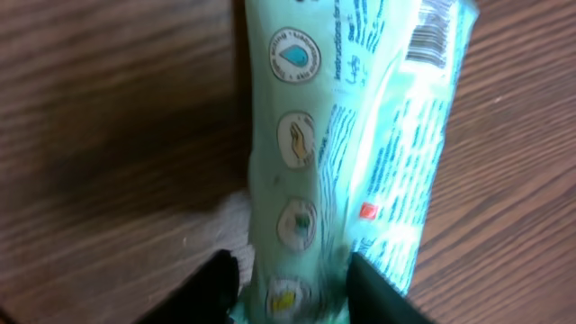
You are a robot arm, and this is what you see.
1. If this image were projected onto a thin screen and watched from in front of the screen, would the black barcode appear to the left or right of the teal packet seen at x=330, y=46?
Right
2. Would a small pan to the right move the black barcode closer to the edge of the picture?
No
